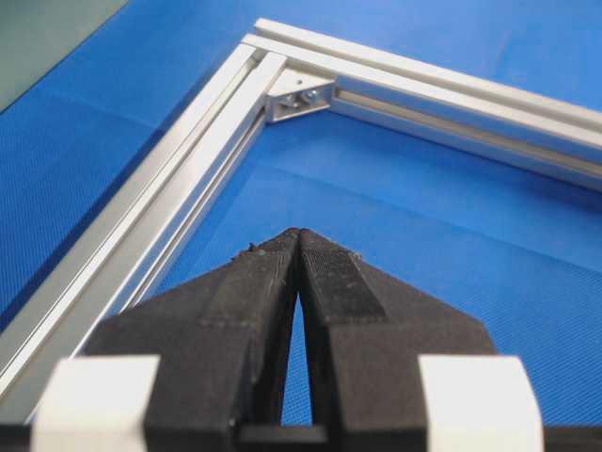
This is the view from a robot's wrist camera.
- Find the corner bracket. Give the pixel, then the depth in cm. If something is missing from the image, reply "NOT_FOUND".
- (300, 99), 33.9 cm
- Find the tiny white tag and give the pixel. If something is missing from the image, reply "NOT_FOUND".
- NOT_FOUND
